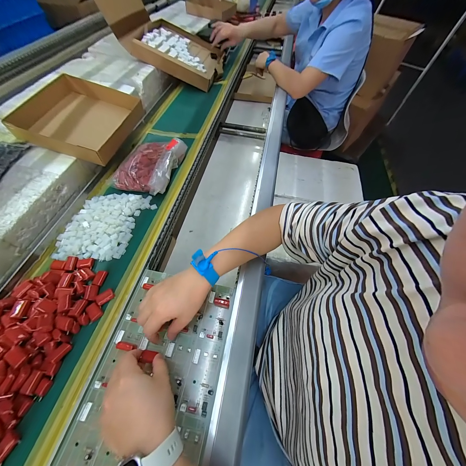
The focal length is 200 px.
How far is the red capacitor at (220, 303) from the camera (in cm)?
35.8
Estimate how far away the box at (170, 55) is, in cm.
79.0
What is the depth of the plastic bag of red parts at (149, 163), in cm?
50.1
